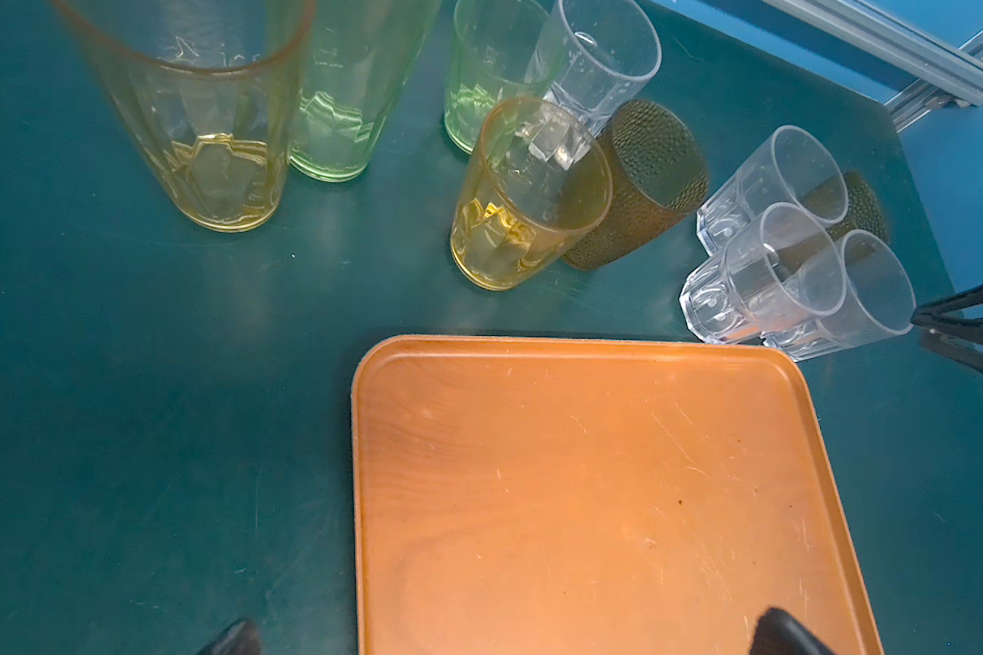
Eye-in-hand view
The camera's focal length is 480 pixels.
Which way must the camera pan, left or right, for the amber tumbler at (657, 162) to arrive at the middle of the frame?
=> right
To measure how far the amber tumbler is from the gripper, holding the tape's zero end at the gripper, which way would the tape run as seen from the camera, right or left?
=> right
